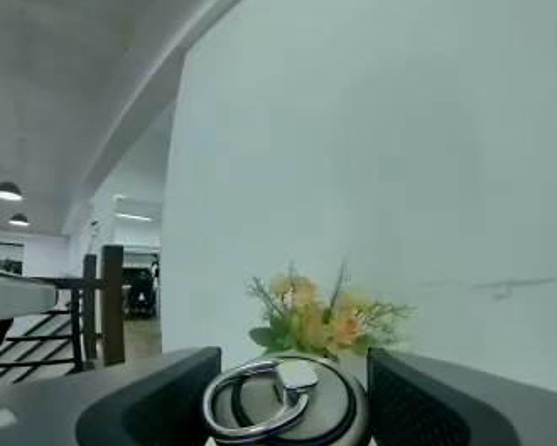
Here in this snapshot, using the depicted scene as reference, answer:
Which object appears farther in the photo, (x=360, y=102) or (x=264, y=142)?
(x=264, y=142)

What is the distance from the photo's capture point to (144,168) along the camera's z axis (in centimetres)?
425.1

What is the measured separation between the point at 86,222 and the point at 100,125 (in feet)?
7.471

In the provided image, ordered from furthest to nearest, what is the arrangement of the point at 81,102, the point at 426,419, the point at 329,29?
the point at 81,102
the point at 329,29
the point at 426,419

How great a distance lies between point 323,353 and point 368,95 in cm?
43.6

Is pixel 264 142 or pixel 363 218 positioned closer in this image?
pixel 363 218

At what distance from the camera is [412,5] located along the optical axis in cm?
36.9

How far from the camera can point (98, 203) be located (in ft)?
12.911

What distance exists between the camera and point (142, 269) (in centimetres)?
470.4

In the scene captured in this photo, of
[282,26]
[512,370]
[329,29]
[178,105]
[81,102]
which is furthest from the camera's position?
[81,102]

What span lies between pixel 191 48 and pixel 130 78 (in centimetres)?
120.9

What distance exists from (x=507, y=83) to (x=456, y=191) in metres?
0.188

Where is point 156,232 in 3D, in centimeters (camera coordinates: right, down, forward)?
(-237.5, 17.5, 470.9)

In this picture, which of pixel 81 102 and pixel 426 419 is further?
pixel 81 102

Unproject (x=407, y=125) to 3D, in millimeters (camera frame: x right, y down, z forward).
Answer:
(207, -159, 367)

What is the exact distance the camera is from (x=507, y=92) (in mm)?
262

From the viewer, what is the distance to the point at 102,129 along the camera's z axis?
97.18 inches

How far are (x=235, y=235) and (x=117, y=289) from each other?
1658 mm

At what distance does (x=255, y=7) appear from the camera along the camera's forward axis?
29.28 inches

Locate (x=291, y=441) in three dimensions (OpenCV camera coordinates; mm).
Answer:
(3, 75, 71)

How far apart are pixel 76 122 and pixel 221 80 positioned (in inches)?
163.43

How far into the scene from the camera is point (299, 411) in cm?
7.7

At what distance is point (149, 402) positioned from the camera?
2.52 inches
